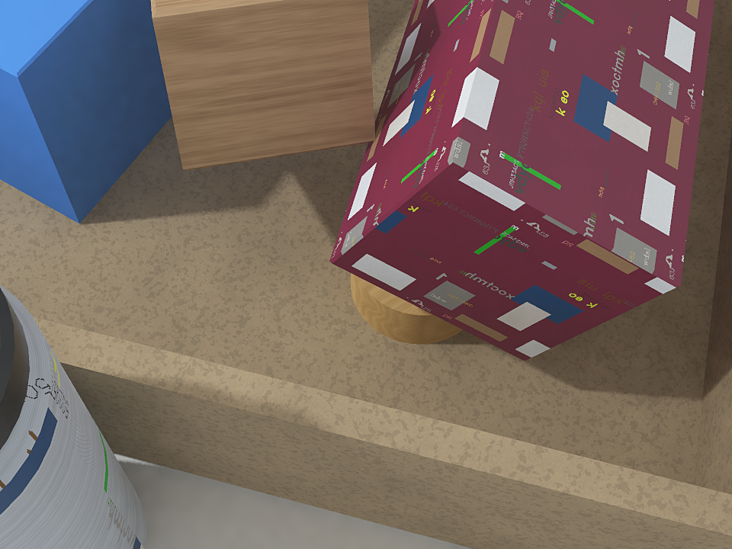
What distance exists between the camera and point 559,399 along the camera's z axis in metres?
0.352

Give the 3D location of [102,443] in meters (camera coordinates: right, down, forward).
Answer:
(-0.069, 0.045, 0.270)

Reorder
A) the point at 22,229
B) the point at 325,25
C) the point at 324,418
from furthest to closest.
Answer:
the point at 22,229 → the point at 325,25 → the point at 324,418

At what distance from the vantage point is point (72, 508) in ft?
0.794

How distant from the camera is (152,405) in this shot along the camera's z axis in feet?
0.944

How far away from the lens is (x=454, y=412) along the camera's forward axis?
349mm

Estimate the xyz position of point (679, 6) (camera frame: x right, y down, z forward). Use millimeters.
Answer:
(98, -84, 321)

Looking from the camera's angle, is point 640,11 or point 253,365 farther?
point 253,365

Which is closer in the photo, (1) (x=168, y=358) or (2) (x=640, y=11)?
(1) (x=168, y=358)

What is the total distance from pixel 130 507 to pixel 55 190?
12.7 centimetres

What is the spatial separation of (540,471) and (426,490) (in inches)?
1.54

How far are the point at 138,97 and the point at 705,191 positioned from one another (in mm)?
218

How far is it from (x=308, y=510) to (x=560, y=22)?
173 millimetres

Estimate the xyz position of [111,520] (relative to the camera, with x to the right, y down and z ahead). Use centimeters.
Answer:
(-6.8, 6.6, 27.5)

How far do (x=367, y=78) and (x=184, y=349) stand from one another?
11.5 cm

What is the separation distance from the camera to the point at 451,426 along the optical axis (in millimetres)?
270

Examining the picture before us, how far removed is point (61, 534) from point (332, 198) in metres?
0.182

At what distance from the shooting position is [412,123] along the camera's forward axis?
30.0 centimetres

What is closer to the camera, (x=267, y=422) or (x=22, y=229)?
(x=267, y=422)

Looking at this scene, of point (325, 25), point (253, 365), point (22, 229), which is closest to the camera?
point (325, 25)

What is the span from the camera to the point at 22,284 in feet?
1.208

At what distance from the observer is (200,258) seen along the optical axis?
0.375 m

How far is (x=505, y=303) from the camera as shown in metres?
0.306
